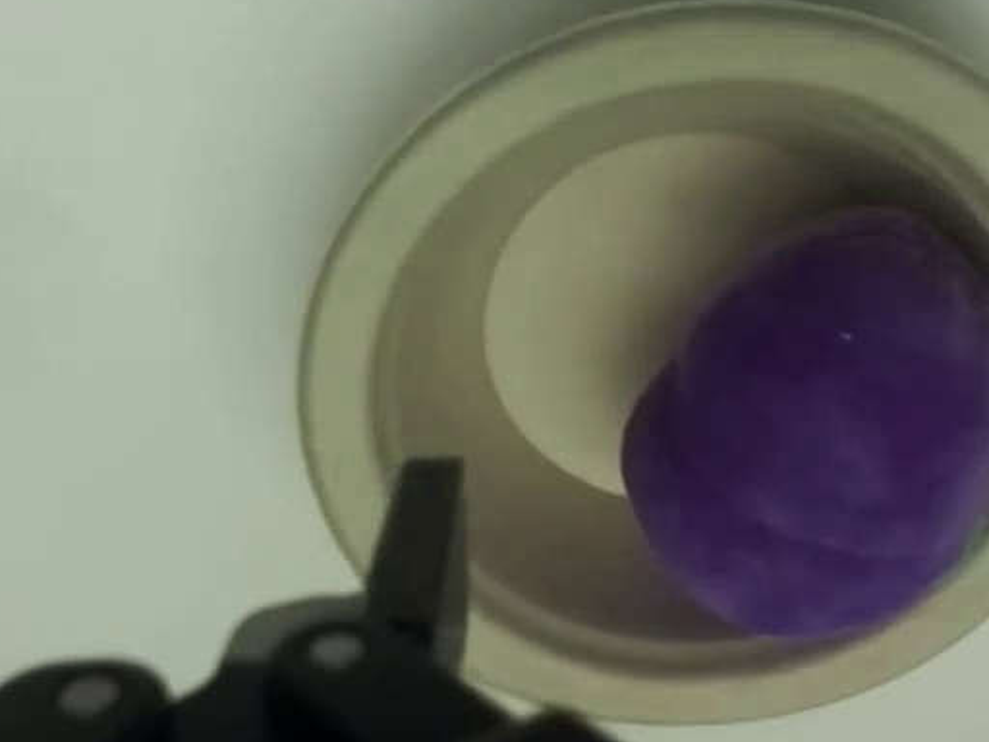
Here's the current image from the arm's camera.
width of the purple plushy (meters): 0.081
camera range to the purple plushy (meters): 0.249
